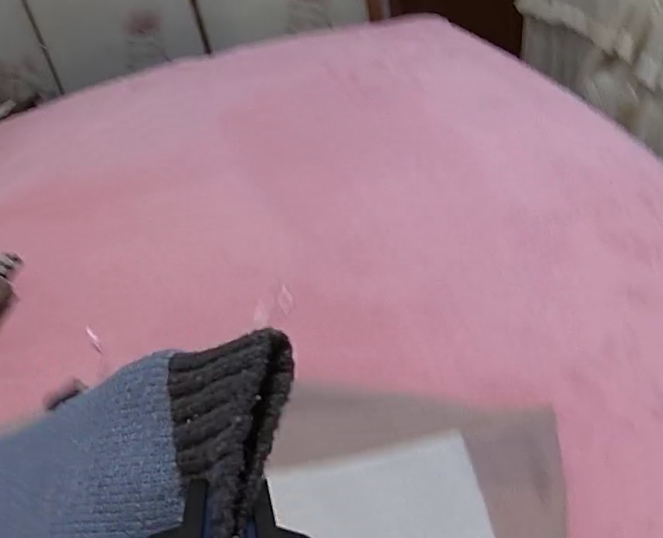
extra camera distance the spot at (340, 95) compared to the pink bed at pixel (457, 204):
31.2 cm
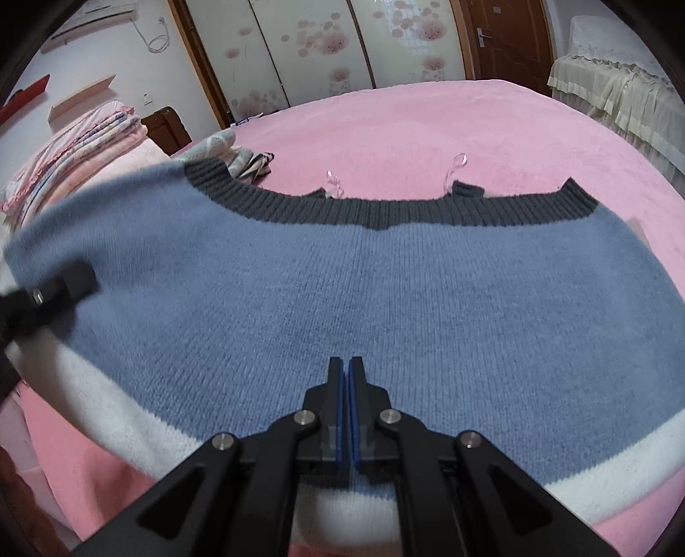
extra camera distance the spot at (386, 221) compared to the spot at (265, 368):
6.8 cm
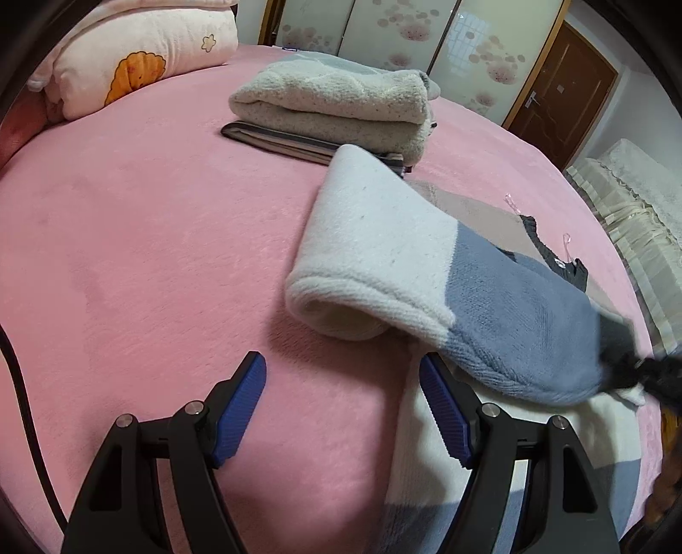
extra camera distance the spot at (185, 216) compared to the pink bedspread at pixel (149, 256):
2.8 cm
